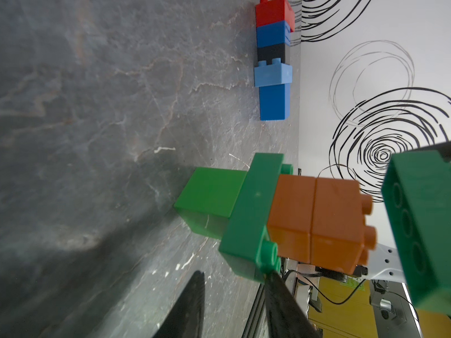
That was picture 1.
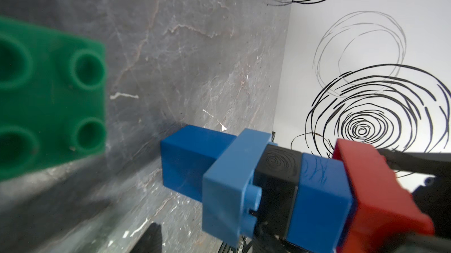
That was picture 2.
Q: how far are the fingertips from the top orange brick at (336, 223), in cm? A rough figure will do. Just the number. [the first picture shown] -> 6
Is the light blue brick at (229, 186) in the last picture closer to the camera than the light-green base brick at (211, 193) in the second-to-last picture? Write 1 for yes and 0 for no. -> 1
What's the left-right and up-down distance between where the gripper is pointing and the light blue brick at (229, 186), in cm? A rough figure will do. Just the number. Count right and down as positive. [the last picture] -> (1, -3)
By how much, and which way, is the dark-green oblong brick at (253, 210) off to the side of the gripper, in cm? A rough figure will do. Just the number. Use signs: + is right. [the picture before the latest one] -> 1
